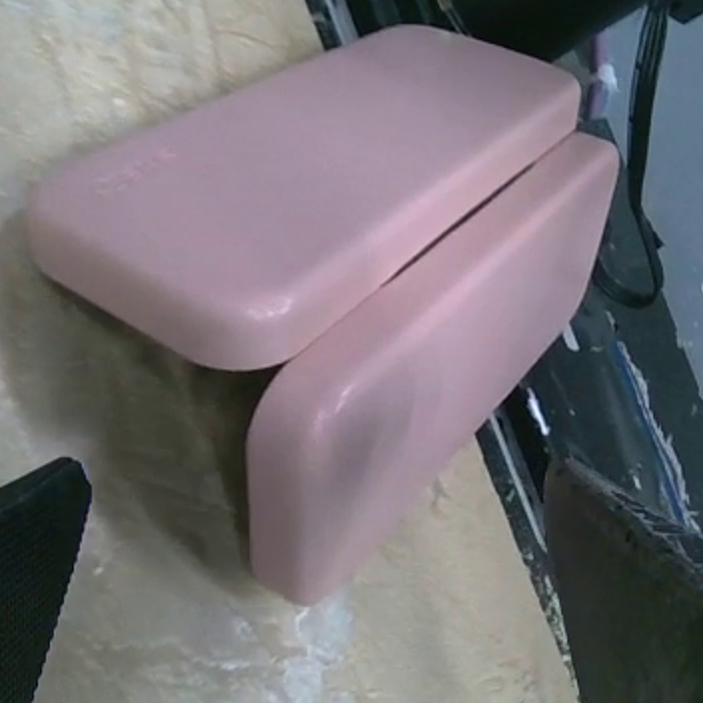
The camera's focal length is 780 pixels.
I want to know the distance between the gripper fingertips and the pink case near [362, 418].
It's 15 mm.
